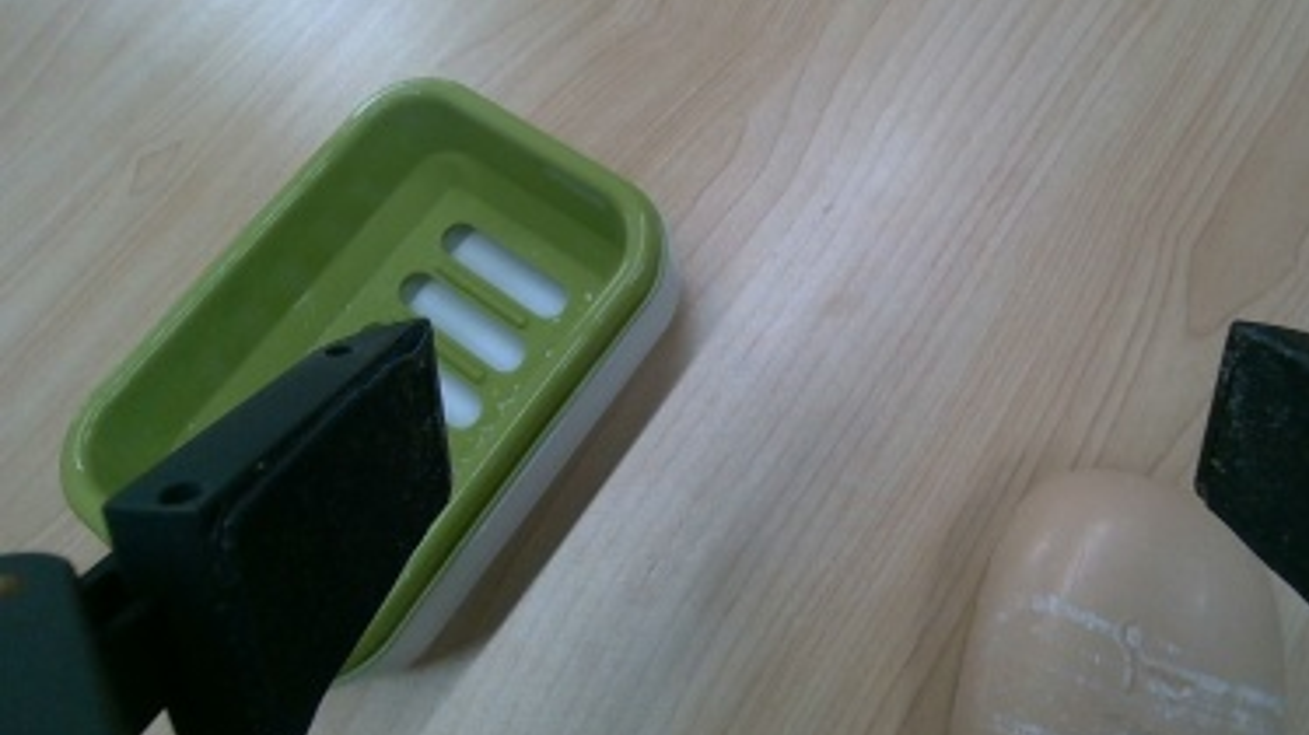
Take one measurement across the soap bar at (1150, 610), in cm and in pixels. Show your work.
True size ~ 5.7 cm
Edges: (978, 610), (1275, 610)
Size in the image = 1275 - 978 = 297 px
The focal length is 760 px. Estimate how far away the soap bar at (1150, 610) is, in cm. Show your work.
Depth = focal length * true size / size in the image = 760 * 5.7 / 297 = 14.6 cm
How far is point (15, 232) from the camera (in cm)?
23.6
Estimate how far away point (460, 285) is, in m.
0.20
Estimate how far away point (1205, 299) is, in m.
0.19
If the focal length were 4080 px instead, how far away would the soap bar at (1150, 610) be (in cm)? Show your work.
Depth = focal length * true size / size in the image = 4080 * 5.7 / 297 = 78.3 cm
